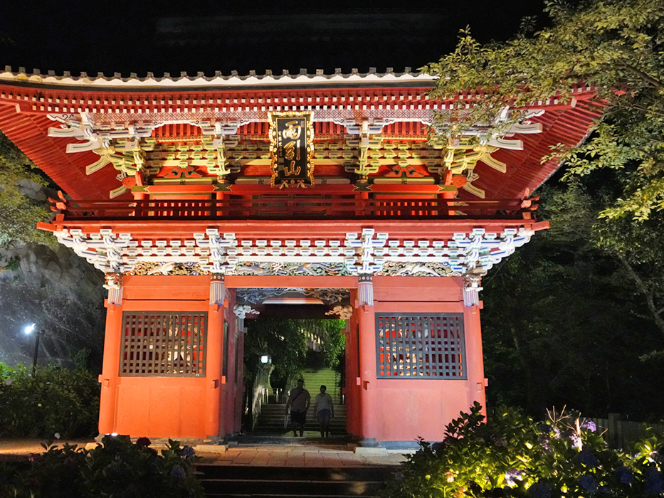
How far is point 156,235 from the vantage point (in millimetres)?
10421

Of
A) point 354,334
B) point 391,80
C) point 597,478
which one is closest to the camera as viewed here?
point 597,478

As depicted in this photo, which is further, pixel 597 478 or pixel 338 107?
pixel 338 107

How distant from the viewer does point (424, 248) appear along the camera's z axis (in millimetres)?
11070

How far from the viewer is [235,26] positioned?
12.2 m

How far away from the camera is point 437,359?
11246mm

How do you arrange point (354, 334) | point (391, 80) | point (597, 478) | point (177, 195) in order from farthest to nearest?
point (354, 334), point (177, 195), point (391, 80), point (597, 478)

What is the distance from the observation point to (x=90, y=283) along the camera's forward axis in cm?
2216

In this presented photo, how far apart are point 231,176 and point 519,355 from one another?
12.0m

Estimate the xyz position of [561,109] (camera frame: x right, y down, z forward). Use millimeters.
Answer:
(3992, -2427, 9974)

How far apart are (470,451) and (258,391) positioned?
16.0 m

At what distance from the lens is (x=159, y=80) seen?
368 inches

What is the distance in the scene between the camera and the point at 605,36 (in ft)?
25.7

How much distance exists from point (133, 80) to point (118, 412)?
21.0 feet

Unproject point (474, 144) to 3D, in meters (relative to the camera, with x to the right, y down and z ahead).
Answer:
(2.73, -2.01, 10.91)

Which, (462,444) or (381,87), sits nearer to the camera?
(462,444)

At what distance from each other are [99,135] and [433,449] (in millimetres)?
8094

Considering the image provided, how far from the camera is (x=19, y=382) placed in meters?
13.4

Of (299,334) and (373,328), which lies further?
(299,334)

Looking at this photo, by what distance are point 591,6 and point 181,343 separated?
891 cm

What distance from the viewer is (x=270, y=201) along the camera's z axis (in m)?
11.1

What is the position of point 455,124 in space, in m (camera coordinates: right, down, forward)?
(2.00, -2.03, 9.20)

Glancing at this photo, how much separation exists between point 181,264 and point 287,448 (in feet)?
14.1
